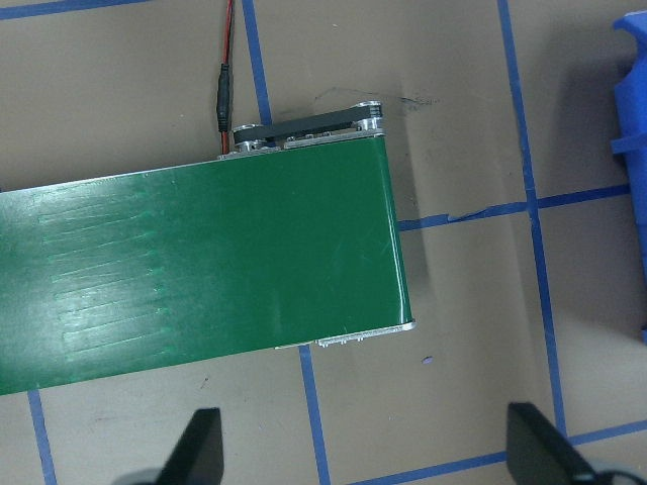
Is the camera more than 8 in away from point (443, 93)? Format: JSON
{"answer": true}
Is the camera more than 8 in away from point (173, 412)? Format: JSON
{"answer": true}
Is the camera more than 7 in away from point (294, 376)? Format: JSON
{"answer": true}
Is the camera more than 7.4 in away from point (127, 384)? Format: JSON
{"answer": true}
